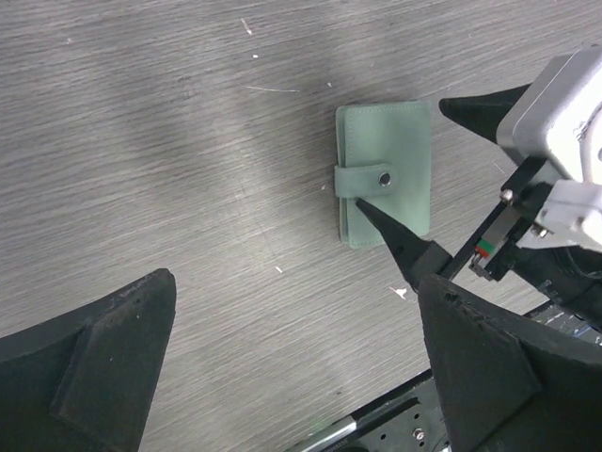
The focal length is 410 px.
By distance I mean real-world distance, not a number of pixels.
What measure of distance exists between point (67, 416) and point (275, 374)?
0.870ft

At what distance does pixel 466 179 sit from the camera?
0.35 meters

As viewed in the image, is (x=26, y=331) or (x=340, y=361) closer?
(x=26, y=331)

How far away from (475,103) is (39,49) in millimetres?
252

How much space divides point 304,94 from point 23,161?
174 millimetres

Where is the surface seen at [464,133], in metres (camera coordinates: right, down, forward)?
(0.137, -0.078, 0.341)

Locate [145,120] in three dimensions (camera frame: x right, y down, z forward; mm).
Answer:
(-93, -64, 244)

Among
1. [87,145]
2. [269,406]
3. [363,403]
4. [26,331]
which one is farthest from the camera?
[363,403]

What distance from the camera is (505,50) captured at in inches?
13.22

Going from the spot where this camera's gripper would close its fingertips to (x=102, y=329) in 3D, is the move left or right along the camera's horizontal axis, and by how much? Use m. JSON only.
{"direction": "left", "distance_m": 0.044}

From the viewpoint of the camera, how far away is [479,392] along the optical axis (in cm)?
9.6

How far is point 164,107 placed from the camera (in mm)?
246

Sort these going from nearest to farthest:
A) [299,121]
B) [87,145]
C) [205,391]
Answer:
1. [87,145]
2. [299,121]
3. [205,391]

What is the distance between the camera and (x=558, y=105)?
125 mm

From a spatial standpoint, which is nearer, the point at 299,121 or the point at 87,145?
the point at 87,145

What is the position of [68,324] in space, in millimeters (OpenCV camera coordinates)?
(-53, 22, 92)

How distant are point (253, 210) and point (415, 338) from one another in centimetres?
20.8

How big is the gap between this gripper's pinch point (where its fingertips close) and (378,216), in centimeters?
12.7

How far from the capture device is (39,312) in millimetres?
248

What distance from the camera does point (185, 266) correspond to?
10.92 inches

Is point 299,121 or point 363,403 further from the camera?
point 363,403

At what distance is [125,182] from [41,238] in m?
0.06

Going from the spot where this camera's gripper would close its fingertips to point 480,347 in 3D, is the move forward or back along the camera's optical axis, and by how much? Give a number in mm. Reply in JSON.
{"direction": "back", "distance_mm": 54}

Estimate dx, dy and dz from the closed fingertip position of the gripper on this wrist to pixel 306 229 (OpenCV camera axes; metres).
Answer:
(0.006, -0.016, 0.157)

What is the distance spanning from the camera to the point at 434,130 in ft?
1.08

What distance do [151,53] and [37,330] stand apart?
0.19 m

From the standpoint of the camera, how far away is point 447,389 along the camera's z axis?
116 mm
